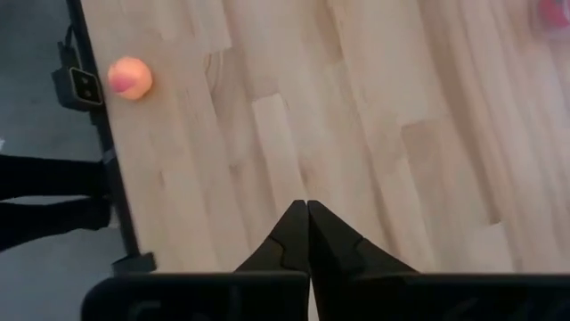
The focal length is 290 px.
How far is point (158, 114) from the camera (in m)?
0.400
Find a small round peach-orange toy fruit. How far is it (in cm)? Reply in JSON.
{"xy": [129, 75], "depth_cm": 36.2}
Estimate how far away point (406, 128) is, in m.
0.380
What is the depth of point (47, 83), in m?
1.290
